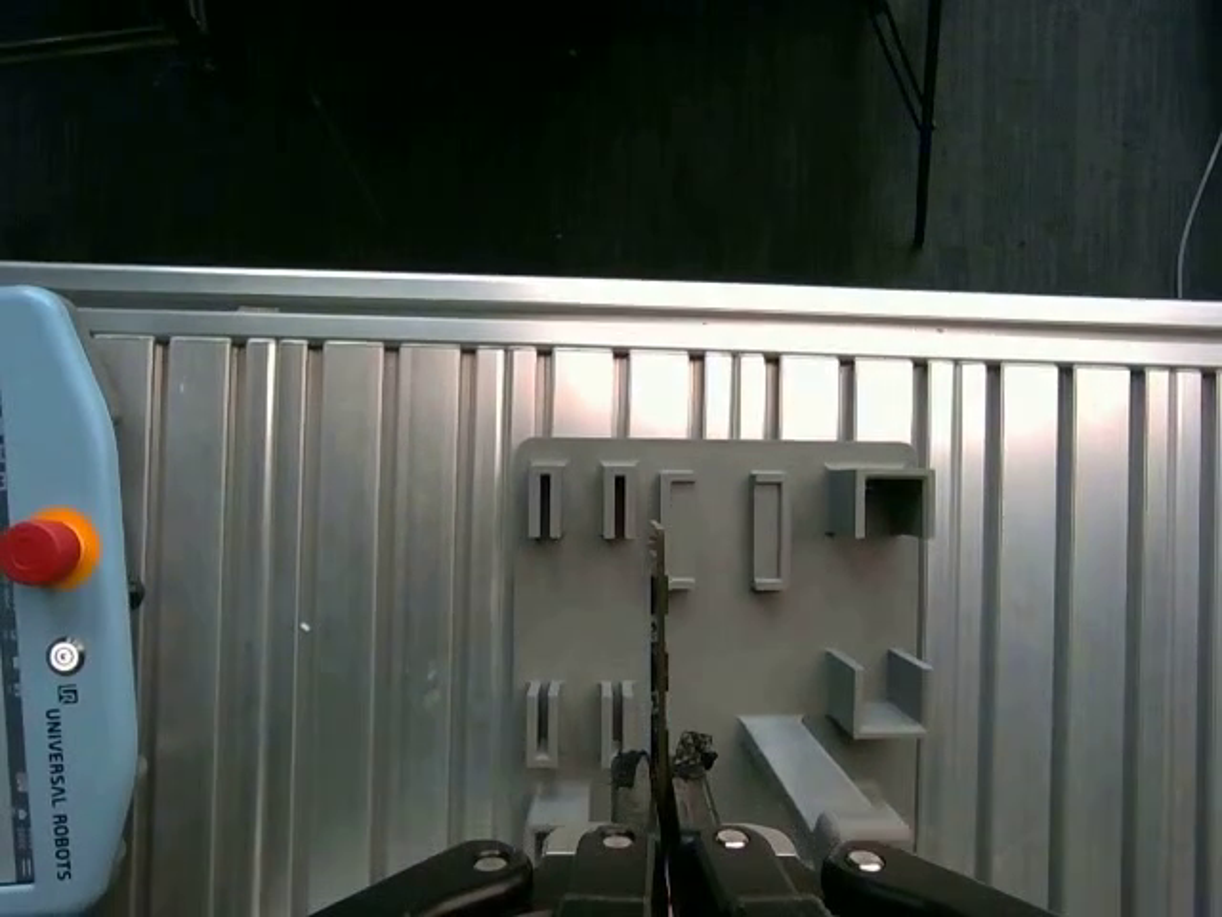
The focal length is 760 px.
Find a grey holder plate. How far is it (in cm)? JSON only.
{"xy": [764, 658], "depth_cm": 38.6}
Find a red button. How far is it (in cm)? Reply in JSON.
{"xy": [39, 547], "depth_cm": 32.4}
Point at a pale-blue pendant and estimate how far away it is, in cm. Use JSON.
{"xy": [67, 805], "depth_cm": 34.4}
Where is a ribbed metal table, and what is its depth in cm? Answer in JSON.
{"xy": [344, 572], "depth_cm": 38.5}
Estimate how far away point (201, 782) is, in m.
0.384
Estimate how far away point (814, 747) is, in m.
0.344
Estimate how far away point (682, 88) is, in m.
1.233
